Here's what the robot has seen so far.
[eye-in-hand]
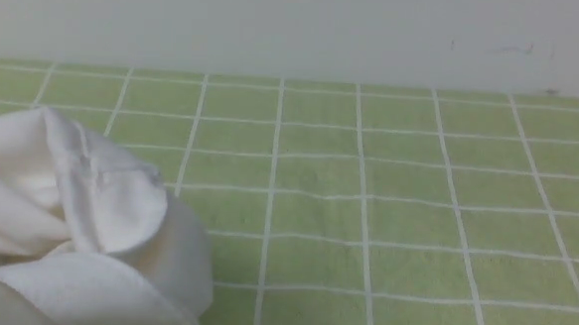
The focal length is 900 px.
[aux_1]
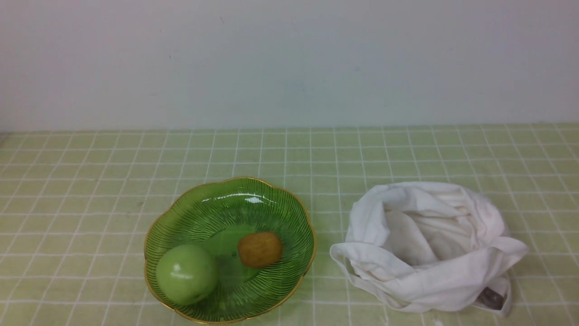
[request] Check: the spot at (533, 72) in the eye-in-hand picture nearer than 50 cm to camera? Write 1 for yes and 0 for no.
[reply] 0
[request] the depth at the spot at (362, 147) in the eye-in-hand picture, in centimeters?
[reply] 56.8 cm
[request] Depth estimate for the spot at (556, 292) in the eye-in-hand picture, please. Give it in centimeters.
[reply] 45.7 cm
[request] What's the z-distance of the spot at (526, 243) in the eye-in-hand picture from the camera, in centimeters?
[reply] 49.4 cm
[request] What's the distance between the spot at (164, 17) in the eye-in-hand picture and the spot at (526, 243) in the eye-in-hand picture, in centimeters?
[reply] 28.9 cm
